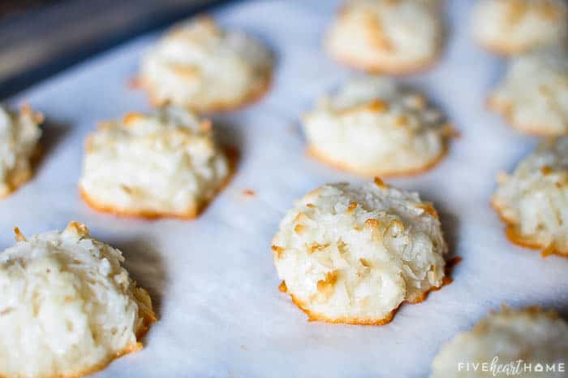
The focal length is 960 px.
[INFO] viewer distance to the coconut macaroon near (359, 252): 244 mm.
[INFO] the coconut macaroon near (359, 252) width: 44 mm.
